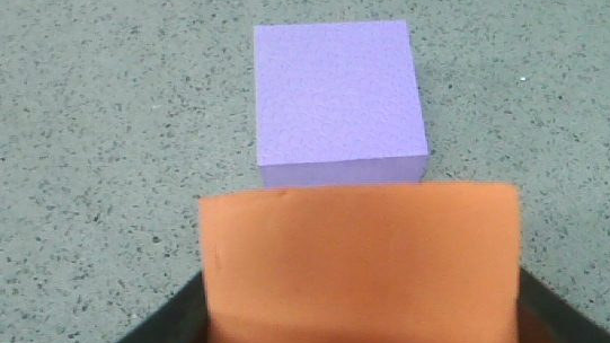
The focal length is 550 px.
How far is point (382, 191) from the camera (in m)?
0.096
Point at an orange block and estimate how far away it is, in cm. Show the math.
Pixel: (362, 301)
Edge pixels: (210, 326), (515, 323)
Span in pixels = sqrt((515 - 210)^2 + (326 - 323)^2) = 305 px
Actual span ≈ 5.2 cm
Depth = focal length * actual span / span in pixels = 550 * 5.2 / 305 = 9.4 cm
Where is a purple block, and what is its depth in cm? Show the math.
Pixel: (339, 119)
Edge pixels: (256, 106), (419, 100)
Span in pixels = sqrt((419 - 256)^2 + (106 - 100)^2) = 163 px
Actual span ≈ 5.9 cm
Depth = focal length * actual span / span in pixels = 550 * 5.9 / 163 = 19.9 cm
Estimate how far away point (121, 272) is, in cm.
23.0
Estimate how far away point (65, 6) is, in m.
0.288
